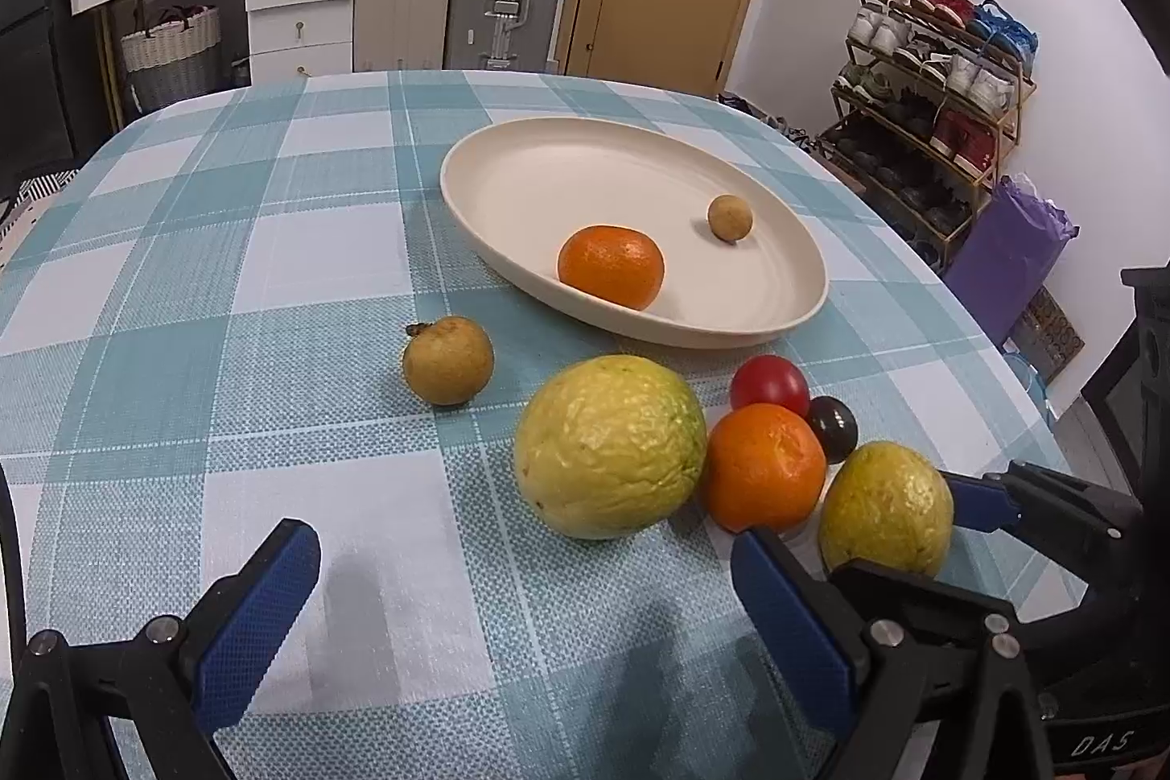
<question>Suppose one were moved onto the camera's line of sight to the other, both keeping their distances. Which of the yellow guava or the brown fruit at (x=448, y=361) would do the blocking?</question>
<answer>The yellow guava</answer>
<question>Of the red tomato at (x=770, y=382) or the brown fruit at (x=448, y=361), which one would someone be wrong to call the one on the right in this photo?</question>
<answer>The brown fruit</answer>
<question>If the red tomato at (x=770, y=382) were moved to the other side of the brown fruit at (x=448, y=361), which way would it travel in the picture, right or left?</question>
<answer>Left</answer>
<question>If you pull the dark plum toward the centre of the photo, on which side of it are you, left or right?</question>
<answer>Left</answer>
<question>From the camera's viewpoint, would 'go right of the dark plum' be a good hint for finding the big yellow-green fruit at (x=609, y=447)?</question>
<answer>No</answer>
<question>To centre the yellow guava in the photo, should the camera be panned right or left?</question>
<answer>Right</answer>
